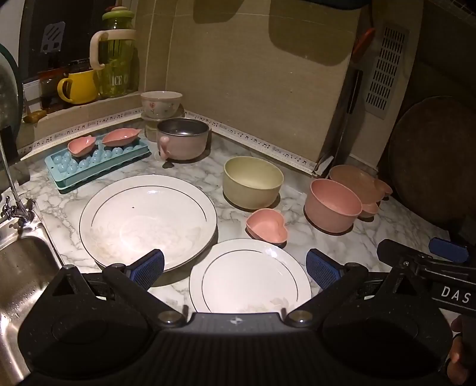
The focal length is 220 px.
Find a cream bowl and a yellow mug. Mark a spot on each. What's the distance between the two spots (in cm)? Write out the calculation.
Cream bowl: pixel (252, 192), depth ≈ 36.6 cm
Yellow mug: pixel (81, 85), depth ≈ 38.5 cm
Offset in the image plane ≈ 46.9 cm
Depth offset = 38.5 − 36.6 = 1.9 cm
Distance = √(offset in the image plane² + depth offset²) = √(46.9² + 1.9²) = 46.9 cm
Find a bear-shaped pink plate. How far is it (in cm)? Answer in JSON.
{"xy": [119, 137], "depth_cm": 45.4}
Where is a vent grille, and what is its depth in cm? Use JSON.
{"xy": [384, 73], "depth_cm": 43.9}
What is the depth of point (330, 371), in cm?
3.7
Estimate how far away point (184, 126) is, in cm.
53.4
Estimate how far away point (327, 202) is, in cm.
45.0
